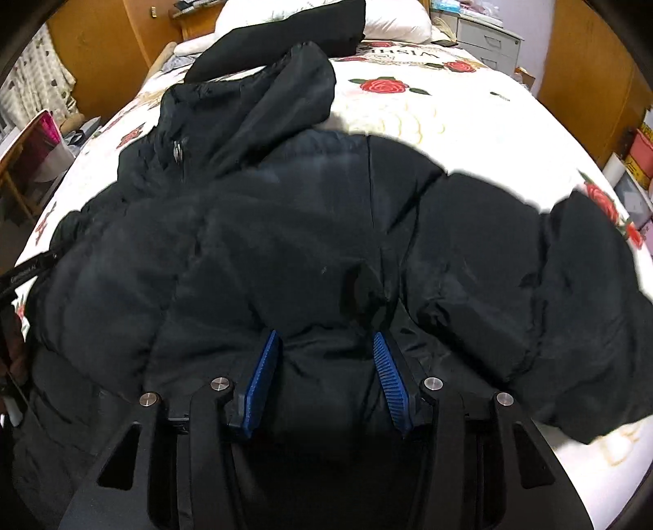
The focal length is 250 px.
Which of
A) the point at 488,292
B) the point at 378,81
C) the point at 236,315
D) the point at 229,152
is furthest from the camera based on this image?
the point at 378,81

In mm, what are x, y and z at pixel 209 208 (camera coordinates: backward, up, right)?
(-151, 43, -77)

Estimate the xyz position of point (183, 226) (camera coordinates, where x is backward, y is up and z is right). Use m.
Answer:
(-0.148, 0.031, -0.095)

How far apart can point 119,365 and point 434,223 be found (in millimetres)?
193

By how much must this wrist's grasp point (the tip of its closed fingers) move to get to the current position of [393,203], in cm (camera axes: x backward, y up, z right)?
(-1.0, 7.7, 3.9)

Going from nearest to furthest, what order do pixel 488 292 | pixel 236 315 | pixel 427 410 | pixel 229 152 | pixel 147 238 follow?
pixel 427 410 < pixel 488 292 < pixel 236 315 < pixel 147 238 < pixel 229 152

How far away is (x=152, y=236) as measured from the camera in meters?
0.145

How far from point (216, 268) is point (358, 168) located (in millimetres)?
106

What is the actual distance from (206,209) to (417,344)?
150 millimetres

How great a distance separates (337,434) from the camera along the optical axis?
8.8cm

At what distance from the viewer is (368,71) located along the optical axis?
1.244 ft

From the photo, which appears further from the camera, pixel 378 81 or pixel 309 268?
pixel 378 81

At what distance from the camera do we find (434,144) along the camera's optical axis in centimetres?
22.8

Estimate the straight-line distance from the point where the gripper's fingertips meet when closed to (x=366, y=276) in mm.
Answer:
41

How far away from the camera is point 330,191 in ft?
0.480

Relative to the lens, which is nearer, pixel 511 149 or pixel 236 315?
pixel 236 315

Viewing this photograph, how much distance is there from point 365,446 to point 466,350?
5.9 cm

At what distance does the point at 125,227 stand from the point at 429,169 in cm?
24.0

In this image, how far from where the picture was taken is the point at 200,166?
183 millimetres

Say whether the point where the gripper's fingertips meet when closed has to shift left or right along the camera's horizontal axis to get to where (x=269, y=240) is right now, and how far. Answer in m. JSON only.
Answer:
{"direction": "left", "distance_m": 0.030}

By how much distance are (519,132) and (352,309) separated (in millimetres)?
385

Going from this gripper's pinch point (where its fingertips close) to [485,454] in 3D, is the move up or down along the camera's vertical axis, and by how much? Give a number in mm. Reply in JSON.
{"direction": "down", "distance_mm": 17}

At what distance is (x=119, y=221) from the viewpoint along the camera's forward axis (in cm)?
16.3

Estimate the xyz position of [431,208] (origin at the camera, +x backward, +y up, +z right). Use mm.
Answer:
(-130, 37, 61)

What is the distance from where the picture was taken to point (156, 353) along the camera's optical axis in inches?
4.26

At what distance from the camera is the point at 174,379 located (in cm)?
10.4
